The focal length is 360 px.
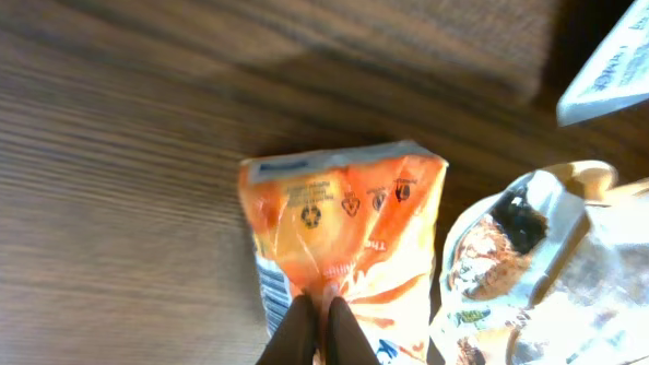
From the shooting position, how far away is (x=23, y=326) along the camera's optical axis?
0.107 metres

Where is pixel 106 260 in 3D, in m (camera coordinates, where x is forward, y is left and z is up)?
(0.105, 0.066, -0.024)

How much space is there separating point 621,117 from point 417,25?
0.300 feet

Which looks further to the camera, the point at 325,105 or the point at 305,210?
the point at 325,105

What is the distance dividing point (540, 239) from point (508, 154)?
0.035m

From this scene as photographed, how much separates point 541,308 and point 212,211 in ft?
0.353

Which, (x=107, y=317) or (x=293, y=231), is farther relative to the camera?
(x=107, y=317)

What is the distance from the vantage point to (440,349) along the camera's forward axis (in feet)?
0.407

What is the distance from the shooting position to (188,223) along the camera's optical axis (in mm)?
107

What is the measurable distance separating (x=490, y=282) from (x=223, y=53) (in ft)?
0.337

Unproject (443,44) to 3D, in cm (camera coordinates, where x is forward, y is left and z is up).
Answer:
(10.5, -3.5, 4.1)

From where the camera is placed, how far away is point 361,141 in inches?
4.36

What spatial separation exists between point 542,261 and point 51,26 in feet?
0.473

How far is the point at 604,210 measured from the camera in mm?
110

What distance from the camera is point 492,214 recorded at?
3.95 inches

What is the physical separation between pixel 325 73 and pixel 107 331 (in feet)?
0.356

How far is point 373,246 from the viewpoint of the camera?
9.0 cm

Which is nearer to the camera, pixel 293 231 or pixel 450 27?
pixel 293 231

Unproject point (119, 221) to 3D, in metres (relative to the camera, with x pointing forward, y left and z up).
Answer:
(0.102, 0.060, -0.011)

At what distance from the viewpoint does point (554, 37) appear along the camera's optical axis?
4.46 inches

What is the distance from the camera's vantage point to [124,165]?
0.096 meters
